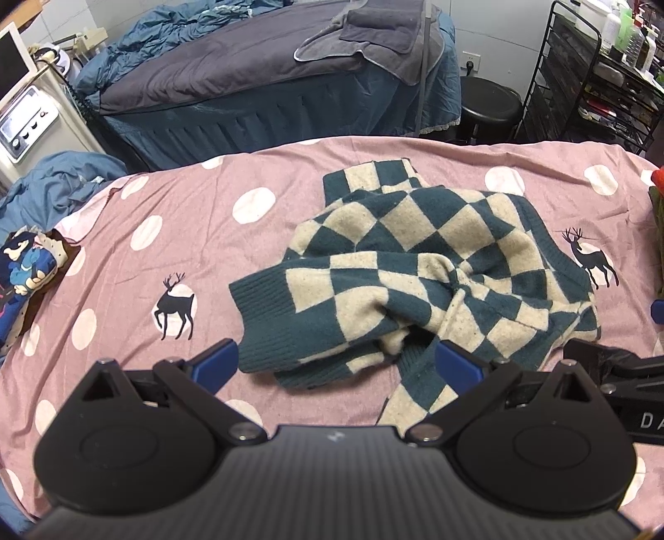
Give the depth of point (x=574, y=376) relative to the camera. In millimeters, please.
I'd say 73 millimeters.
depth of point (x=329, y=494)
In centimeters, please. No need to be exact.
Depth: 5 centimeters.
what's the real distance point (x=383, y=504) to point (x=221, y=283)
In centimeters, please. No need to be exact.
Best guess: 44 centimeters.
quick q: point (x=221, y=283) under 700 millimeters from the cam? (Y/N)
Y
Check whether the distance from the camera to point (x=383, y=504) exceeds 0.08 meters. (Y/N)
N
